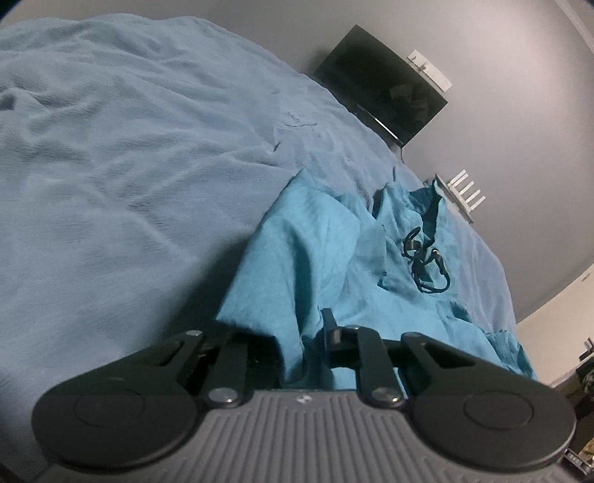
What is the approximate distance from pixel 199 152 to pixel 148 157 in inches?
2.84

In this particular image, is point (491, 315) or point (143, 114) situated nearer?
point (143, 114)

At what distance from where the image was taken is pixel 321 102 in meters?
0.773

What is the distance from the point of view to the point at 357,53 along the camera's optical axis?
1415mm

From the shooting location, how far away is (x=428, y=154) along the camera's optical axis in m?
1.658

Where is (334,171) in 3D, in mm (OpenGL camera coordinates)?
(63, 151, -532)

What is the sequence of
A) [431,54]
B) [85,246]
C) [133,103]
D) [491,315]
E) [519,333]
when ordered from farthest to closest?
[519,333] > [431,54] > [491,315] > [133,103] > [85,246]

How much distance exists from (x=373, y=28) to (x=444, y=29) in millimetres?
490

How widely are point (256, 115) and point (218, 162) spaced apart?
19.5 centimetres

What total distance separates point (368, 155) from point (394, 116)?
104.5 centimetres

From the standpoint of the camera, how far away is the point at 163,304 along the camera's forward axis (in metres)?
0.203

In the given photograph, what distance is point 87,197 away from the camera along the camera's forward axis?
19.5 centimetres

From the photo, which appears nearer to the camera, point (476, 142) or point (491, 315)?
point (491, 315)

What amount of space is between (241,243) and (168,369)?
23.0 centimetres

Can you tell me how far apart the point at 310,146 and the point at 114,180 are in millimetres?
393

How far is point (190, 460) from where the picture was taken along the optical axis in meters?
0.038

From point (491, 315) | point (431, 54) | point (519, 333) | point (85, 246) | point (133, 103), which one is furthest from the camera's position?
point (519, 333)

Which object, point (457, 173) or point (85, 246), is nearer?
point (85, 246)

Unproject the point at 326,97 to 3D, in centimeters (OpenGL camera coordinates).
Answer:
(8.2, 50.5, -83.2)

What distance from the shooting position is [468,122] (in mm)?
1466

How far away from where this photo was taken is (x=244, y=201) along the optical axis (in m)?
0.324

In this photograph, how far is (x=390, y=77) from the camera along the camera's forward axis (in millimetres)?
1434

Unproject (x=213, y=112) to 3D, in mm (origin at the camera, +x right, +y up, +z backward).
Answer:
(-140, 213, -382)
